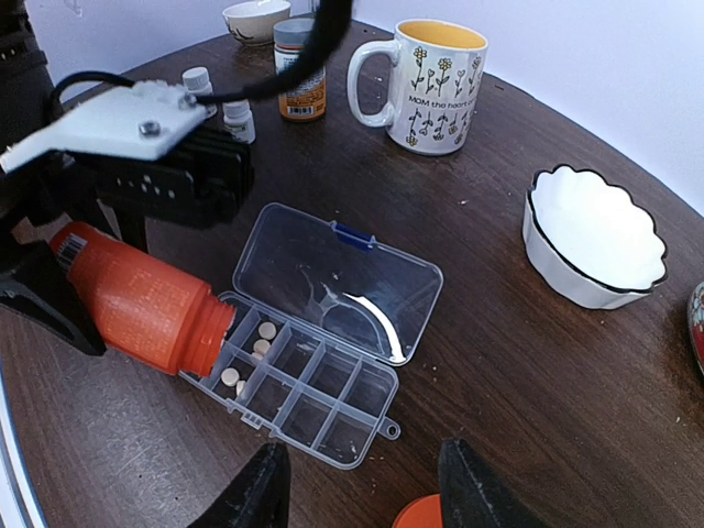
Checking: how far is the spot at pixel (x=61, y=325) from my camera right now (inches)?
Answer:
The spot at pixel (x=61, y=325) sits about 5.4 in away.
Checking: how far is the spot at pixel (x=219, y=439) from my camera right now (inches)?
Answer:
The spot at pixel (x=219, y=439) sits about 7.6 in away.
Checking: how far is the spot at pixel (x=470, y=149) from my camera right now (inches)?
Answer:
The spot at pixel (x=470, y=149) sits about 14.9 in away.
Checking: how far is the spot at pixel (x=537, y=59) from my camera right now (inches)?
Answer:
The spot at pixel (x=537, y=59) sits about 18.0 in away.
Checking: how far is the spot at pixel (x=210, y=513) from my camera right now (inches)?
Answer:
The spot at pixel (x=210, y=513) sits about 2.3 in away.
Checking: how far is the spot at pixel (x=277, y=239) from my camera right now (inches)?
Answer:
The spot at pixel (x=277, y=239) sits about 11.2 in away.
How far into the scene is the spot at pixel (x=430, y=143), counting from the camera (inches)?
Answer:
13.6 in.
